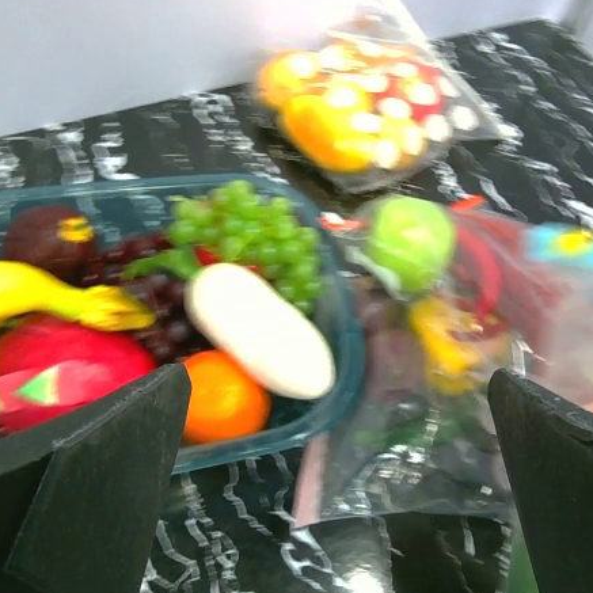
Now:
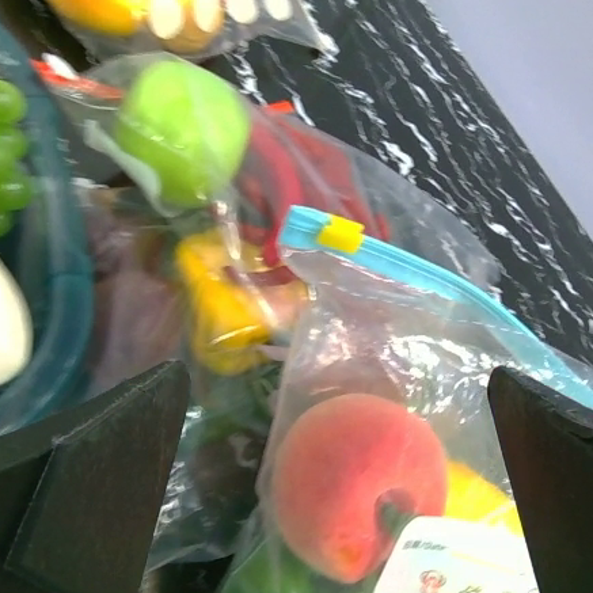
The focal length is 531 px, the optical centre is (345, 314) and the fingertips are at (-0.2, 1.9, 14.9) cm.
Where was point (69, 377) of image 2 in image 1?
[354, 394]
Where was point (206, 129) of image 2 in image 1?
[426, 240]
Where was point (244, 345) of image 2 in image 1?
[462, 374]
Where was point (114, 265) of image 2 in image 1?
[374, 327]
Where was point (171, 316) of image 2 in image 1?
[411, 358]
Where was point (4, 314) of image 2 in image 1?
[321, 356]
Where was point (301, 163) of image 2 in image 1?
[495, 247]
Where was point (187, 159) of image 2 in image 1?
[415, 263]
